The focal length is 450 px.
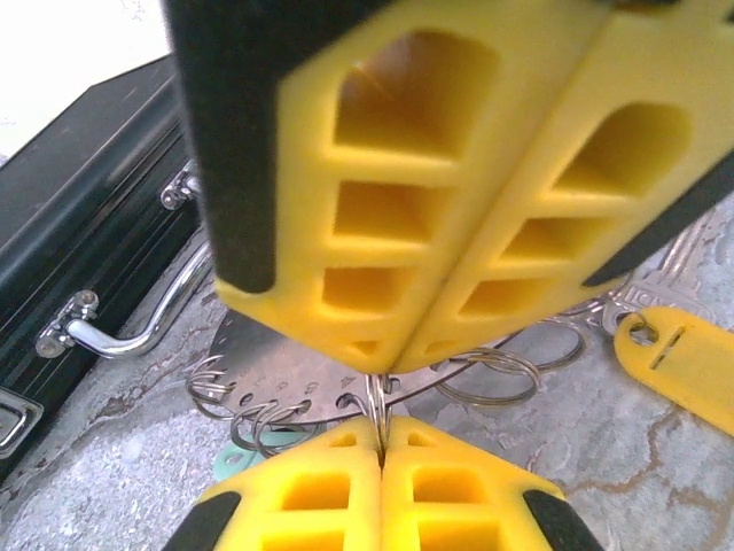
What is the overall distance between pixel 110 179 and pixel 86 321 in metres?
0.07

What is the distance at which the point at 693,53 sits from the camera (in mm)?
30

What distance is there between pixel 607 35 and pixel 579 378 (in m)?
0.11

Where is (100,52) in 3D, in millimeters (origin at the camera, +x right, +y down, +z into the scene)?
(-277, -228, 453)

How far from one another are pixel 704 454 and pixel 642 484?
0.58 inches

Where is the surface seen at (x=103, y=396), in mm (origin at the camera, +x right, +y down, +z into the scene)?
(-129, 58, 214)

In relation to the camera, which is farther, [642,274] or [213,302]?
[213,302]

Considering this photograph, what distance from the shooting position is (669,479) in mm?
98

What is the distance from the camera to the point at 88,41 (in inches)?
17.49

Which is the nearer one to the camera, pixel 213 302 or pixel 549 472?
pixel 549 472

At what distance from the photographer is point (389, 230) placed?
43mm

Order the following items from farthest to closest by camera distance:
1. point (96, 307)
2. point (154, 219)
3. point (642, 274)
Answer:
1. point (154, 219)
2. point (96, 307)
3. point (642, 274)

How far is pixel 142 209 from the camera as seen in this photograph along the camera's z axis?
0.24 metres

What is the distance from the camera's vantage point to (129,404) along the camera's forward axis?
0.661 ft

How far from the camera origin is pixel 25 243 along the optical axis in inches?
8.08

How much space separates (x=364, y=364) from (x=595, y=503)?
73 millimetres

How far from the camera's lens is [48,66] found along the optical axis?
0.42 metres
